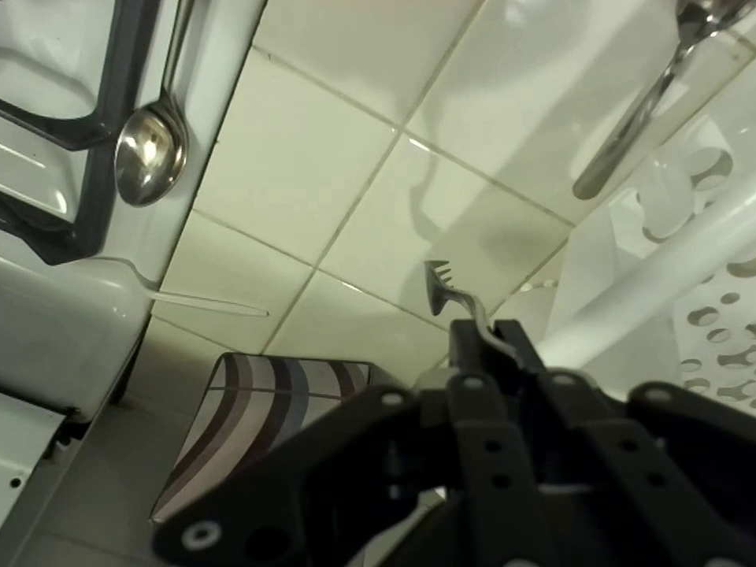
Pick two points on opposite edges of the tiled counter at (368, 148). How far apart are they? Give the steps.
True size ≈ 19.1 cm
Opposite edges: (233, 98), (573, 225)
Size in the image = √((573 - 233)² + (225 - 98)²) = 363 px
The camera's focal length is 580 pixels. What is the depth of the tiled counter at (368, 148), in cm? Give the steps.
Depth = focal length · true size / size in the image = 580 · 19.1 / 363 = 30.5 cm
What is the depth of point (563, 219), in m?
0.314
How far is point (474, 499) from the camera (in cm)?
8.4
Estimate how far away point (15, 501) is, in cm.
31.6
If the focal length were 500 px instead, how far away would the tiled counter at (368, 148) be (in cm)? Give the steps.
Depth = focal length · true size / size in the image = 500 · 19.1 / 363 = 26.3 cm
